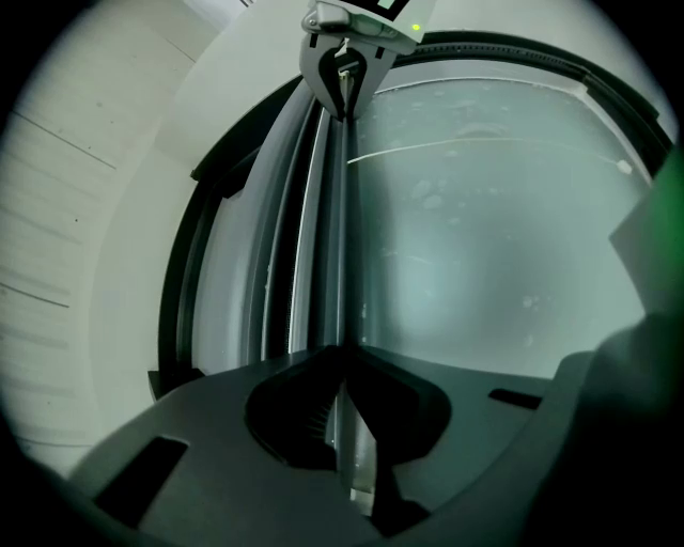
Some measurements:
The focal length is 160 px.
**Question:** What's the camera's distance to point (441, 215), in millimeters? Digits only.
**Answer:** 150

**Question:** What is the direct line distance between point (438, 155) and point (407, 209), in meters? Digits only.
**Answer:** 0.095

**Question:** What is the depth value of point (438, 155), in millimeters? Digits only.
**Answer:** 161

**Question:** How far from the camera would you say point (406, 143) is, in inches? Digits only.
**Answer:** 7.2

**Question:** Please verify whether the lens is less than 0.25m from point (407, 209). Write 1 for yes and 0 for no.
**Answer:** 1

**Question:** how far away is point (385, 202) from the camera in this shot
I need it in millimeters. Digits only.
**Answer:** 173

